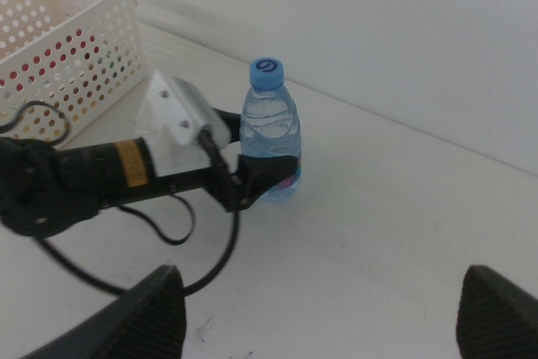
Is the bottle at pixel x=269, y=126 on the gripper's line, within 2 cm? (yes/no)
No.
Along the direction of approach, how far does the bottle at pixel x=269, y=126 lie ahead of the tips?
12.8 in forward.
